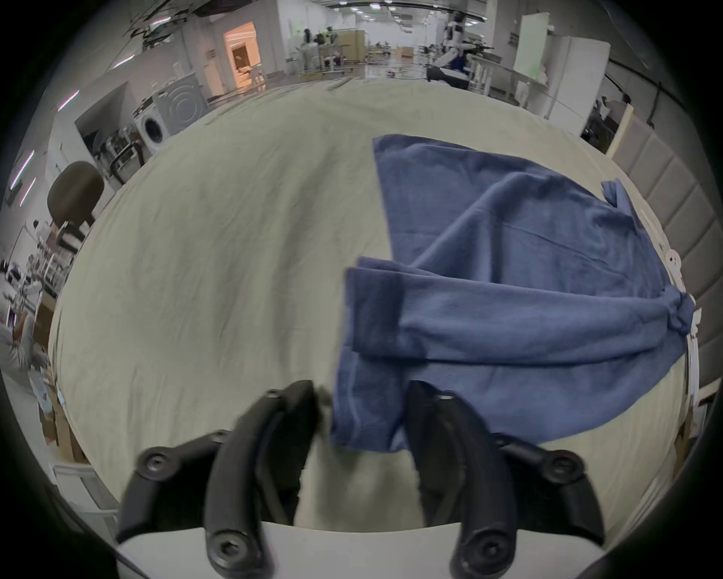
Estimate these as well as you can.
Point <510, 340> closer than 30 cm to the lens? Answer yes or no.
yes
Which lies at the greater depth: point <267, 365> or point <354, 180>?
point <354, 180>
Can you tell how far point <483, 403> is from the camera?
12.4 cm
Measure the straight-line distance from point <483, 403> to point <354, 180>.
21.6 cm
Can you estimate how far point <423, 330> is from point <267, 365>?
10.4 cm
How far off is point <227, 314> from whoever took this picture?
13.0 cm
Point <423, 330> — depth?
14.4 cm
